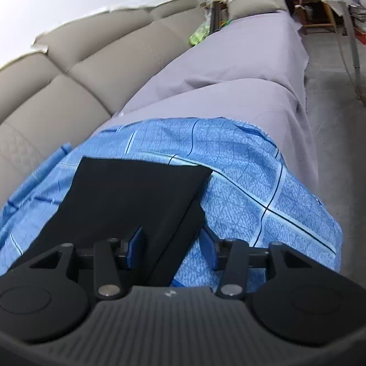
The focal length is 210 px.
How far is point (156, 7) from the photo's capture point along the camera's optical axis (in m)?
0.86

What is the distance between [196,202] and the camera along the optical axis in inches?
6.28

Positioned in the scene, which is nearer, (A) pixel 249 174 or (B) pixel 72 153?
(A) pixel 249 174

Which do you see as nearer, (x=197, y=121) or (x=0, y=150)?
(x=197, y=121)

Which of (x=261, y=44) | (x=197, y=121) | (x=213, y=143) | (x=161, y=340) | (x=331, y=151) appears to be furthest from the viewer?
(x=331, y=151)

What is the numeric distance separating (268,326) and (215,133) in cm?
18.7

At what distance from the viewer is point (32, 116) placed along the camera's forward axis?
47.4 cm

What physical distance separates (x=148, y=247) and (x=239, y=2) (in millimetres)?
1389

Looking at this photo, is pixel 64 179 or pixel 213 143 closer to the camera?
pixel 213 143

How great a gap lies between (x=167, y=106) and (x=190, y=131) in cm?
19.7

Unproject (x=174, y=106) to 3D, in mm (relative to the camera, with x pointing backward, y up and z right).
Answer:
(-379, 143, -15)

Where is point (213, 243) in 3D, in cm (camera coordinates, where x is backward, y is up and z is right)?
(-10.4, -3.0, 1.6)

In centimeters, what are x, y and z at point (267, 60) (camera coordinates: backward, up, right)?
(-37.5, 26.2, 18.5)

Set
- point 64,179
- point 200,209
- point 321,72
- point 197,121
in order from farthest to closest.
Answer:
point 321,72, point 64,179, point 197,121, point 200,209

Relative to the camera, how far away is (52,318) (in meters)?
0.04

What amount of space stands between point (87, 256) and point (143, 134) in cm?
21.2

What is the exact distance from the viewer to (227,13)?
1.04 metres

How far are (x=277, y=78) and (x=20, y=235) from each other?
1.765 feet

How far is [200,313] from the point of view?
1.90 inches

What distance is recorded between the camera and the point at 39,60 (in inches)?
20.24

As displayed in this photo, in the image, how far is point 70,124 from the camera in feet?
1.79

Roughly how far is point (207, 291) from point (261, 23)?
0.97 metres

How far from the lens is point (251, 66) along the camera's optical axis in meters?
0.37
